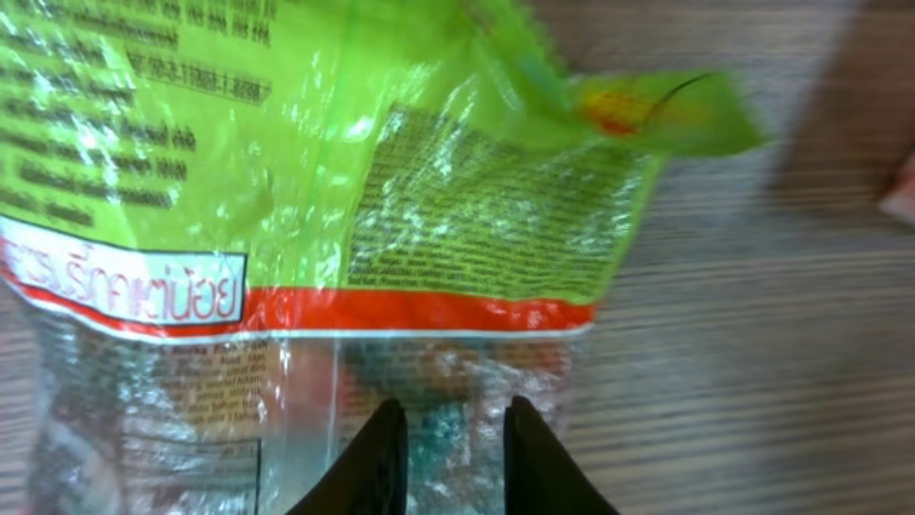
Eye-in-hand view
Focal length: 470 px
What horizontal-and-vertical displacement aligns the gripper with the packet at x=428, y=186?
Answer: Left by 1 centimeter and up by 4 centimeters
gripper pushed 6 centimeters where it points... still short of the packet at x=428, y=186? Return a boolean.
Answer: False
